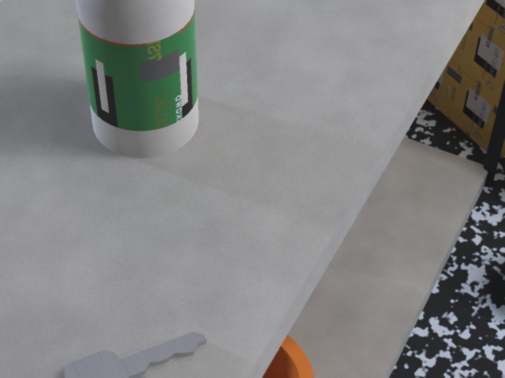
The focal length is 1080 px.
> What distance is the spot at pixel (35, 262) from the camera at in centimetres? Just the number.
38.6
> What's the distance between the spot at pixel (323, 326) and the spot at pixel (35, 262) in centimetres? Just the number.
34.0
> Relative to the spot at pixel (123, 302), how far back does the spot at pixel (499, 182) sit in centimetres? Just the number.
43.0
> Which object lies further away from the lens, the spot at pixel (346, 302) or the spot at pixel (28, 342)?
spot at pixel (346, 302)
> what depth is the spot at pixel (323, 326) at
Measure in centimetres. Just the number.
69.6
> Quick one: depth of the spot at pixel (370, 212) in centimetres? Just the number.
76.3
